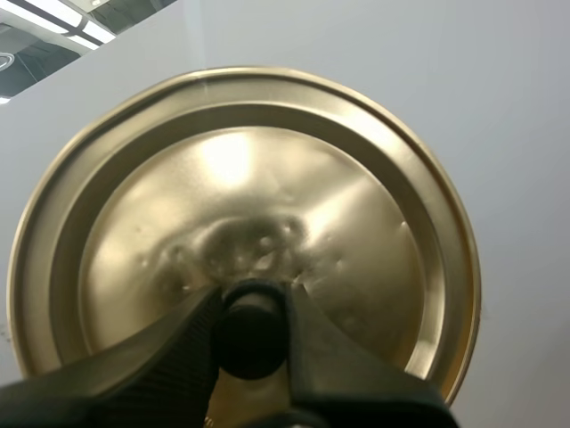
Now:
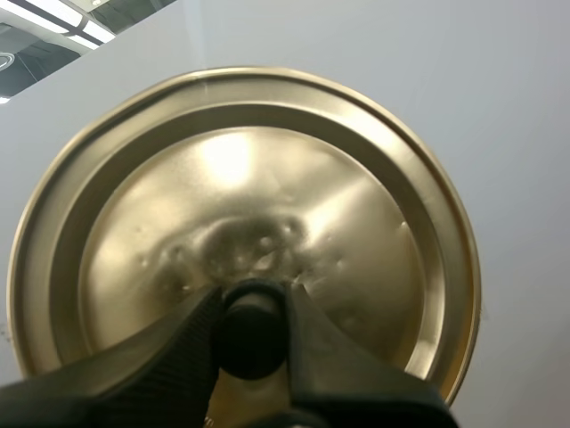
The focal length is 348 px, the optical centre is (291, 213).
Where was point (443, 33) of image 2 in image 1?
[445, 33]
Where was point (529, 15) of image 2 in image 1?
[531, 14]
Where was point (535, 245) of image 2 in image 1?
[537, 245]
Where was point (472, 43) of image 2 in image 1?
[473, 42]
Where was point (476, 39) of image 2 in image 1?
[477, 39]
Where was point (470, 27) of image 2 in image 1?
[472, 26]
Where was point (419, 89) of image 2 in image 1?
[421, 89]
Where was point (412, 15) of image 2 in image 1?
[413, 15]
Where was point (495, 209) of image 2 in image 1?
[497, 210]
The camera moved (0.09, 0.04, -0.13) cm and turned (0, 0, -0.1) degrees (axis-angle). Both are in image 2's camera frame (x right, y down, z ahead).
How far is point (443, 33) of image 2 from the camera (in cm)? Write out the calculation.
In image 1: (445, 33)
Lens distortion: small
Without the rotation = (445, 33) rotated by (0, 0, 0.1) degrees = (445, 33)
Shift in x = 445 - 443 = 2 px, too small to triangulate
Depth ≈ 30.2 cm
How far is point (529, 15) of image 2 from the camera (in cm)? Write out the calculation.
In image 1: (531, 14)
Lens distortion: small
Without the rotation = (531, 14) rotated by (0, 0, 0.1) degrees = (531, 14)
Shift in x = 531 - 529 = 2 px, too small to triangulate
Depth ≈ 30.6 cm
